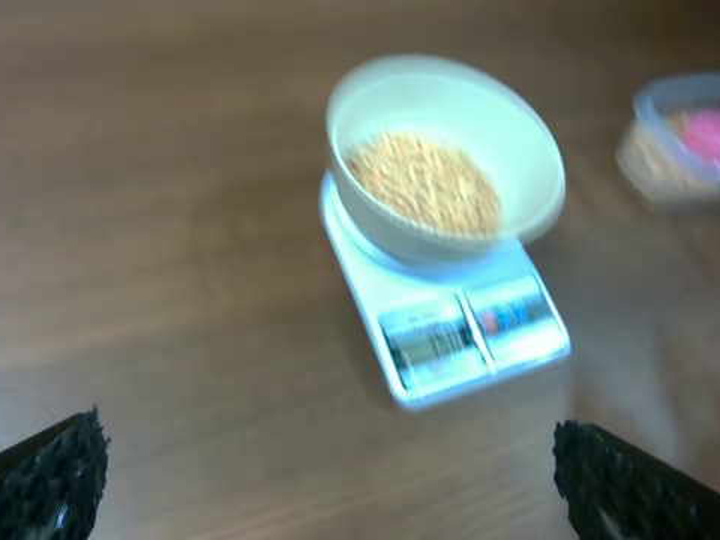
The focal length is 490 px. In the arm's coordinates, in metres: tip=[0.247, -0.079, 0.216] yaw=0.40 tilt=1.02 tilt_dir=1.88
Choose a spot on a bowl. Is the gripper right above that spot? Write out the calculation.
Bowl: at (426, 96)
Where the gripper would land: (287, 528)
Error right in the image ≈ 0.089 m
Error up in the image ≈ 0.305 m
Image right, in the arm's axes = (cos(yaw), sin(yaw)) = (cos(0.40), sin(0.40)) = (0.921, 0.389)
Image up, in the arm's axes = (-sin(yaw), cos(yaw)) = (-0.389, 0.921)
Move = error right · image right + error up · image up = 0.089 · (0.921, 0.389) + 0.305 · (-0.389, 0.921) = (-0.037, 0.316) m
New position = tip + move = (0.247, -0.079) + (-0.037, 0.316) = (0.210, 0.237) m
Length of the move = √((-0.037)² + 0.316²) = 0.318 m
Lined up (within 0.02 m)? 0.318 ≥ 0.02, so no
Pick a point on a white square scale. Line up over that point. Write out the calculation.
White square scale: at (459, 317)
Where the gripper would land: (287, 528)
Error right in the image ≈ 0.116 m
Error up in the image ≈ 0.139 m
Image right, in the arm's axes = (cos(yaw), sin(yaw)) = (cos(0.40), sin(0.40)) = (0.921, 0.389)
Image up, in the arm's axes = (-sin(yaw), cos(yaw)) = (-0.389, 0.921)
Move = error right · image right + error up · image up = 0.116 · (0.921, 0.389) + 0.139 · (-0.389, 0.921) = (0.053, 0.173) m
New position = tip + move = (0.247, -0.079) + (0.053, 0.173) = (0.300, 0.094) m
Length of the move = √(0.053² + 0.173²) = 0.181 m
Already lined up (within 0.02 m)? 0.181 ≥ 0.02, so no
